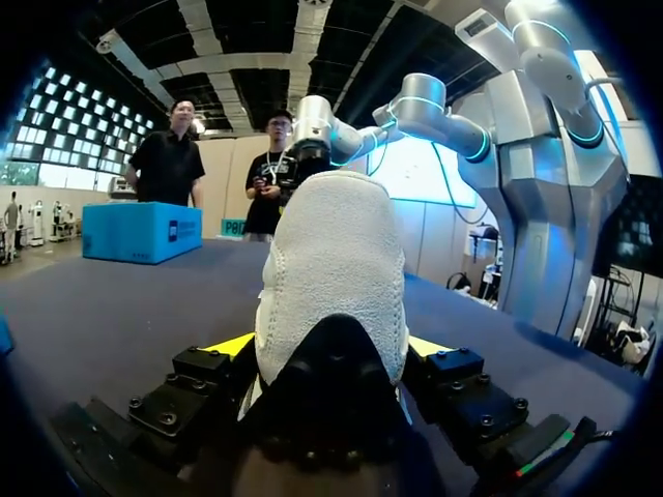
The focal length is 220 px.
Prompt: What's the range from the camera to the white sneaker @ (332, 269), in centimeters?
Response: About 8.9 centimeters from the camera.

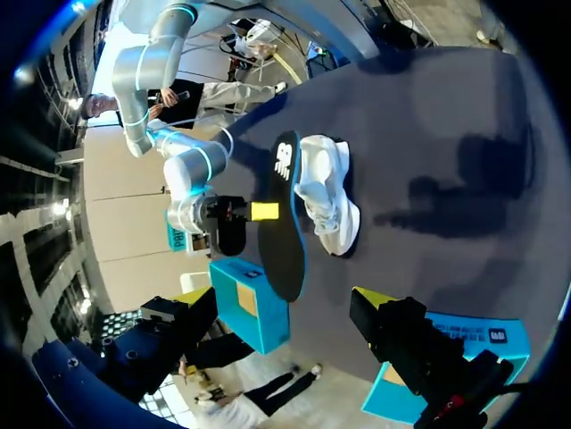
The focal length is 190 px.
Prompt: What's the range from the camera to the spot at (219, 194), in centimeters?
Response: About 93.5 centimeters from the camera.

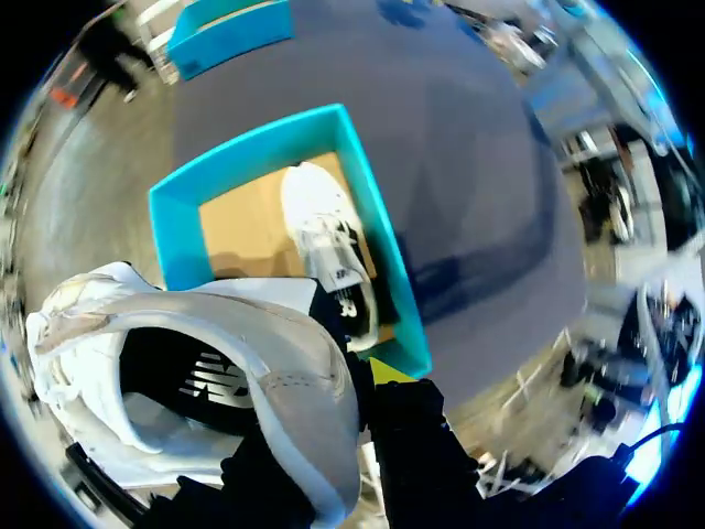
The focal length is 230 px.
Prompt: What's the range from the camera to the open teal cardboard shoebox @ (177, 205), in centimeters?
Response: About 29.4 centimeters from the camera.

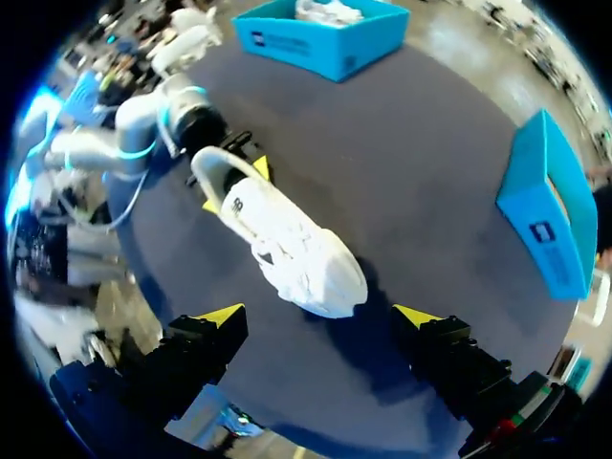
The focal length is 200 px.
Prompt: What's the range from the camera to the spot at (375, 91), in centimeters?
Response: About 32.9 centimeters from the camera.

